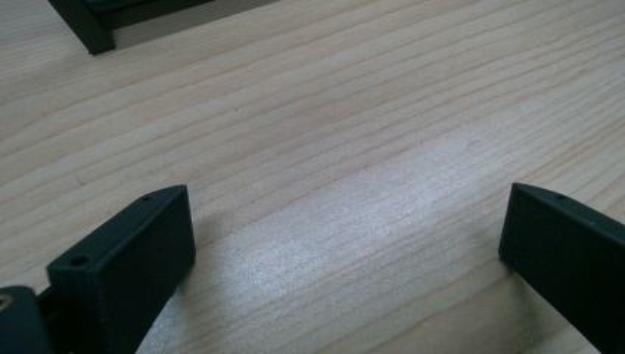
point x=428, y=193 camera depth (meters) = 0.11
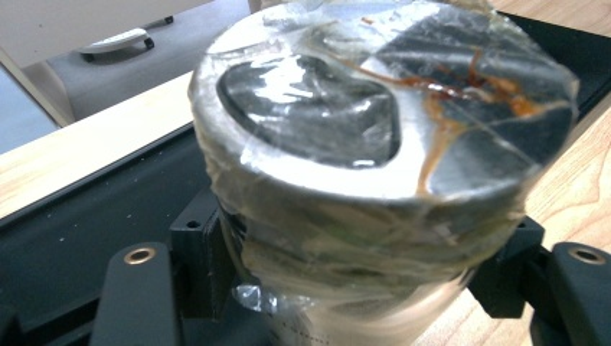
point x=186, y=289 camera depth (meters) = 0.07
